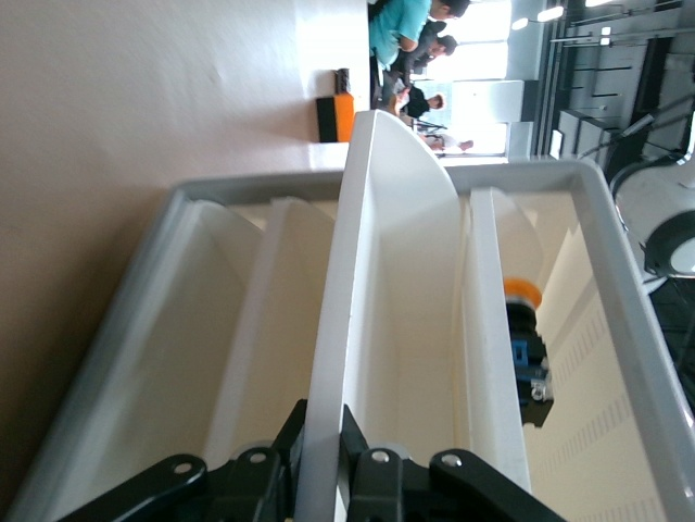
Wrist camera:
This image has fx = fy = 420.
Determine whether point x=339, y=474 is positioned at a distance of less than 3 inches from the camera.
no
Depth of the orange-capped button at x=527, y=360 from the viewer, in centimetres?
That's 21.9 centimetres.
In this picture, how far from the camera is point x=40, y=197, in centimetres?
Approximately 20.0 centimetres.
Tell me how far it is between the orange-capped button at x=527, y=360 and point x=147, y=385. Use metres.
Roughly 0.212 metres.
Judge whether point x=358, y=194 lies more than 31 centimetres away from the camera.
no
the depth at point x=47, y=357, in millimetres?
Somewhere near 206 millimetres.
